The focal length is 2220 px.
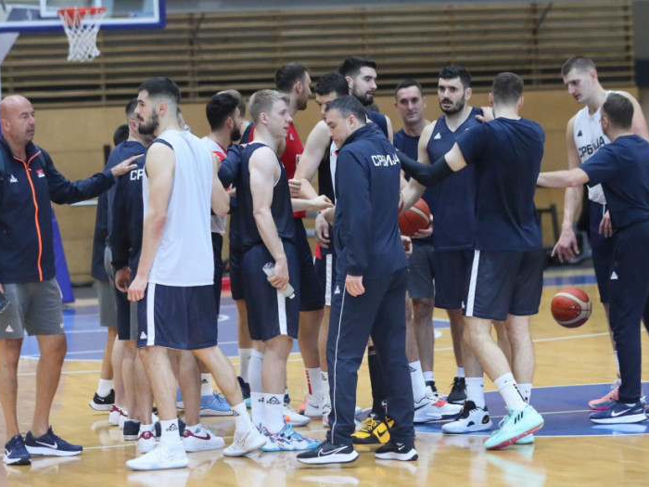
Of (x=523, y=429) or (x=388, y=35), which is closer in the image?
(x=523, y=429)

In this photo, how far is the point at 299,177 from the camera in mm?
13789

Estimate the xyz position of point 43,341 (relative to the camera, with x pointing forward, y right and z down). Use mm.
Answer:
(12924, -1641, 573)

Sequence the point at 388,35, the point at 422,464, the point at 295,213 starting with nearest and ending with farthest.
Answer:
1. the point at 422,464
2. the point at 295,213
3. the point at 388,35

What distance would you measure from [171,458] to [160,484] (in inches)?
27.8

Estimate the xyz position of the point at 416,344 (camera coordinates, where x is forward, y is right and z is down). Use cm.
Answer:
(1485, 62, 68)

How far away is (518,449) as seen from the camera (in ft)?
40.7

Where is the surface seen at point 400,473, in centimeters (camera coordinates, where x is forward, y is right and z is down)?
(1143, 39, 119)

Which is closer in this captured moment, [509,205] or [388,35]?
[509,205]

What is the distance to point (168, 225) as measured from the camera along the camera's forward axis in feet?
39.4

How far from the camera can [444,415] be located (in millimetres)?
14307

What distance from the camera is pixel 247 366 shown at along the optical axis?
15.9 metres

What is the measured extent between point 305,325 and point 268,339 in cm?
165

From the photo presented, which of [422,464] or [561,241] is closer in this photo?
[422,464]

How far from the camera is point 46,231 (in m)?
12.9

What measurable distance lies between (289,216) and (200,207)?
1157 mm

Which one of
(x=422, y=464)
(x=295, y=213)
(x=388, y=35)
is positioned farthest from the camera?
(x=388, y=35)

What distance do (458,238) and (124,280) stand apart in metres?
2.16

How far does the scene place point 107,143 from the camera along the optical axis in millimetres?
34833

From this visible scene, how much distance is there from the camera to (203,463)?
40.3 feet

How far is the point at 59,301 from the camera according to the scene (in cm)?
1307

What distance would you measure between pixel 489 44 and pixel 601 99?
22.9 m

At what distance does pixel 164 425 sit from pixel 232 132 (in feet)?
8.57
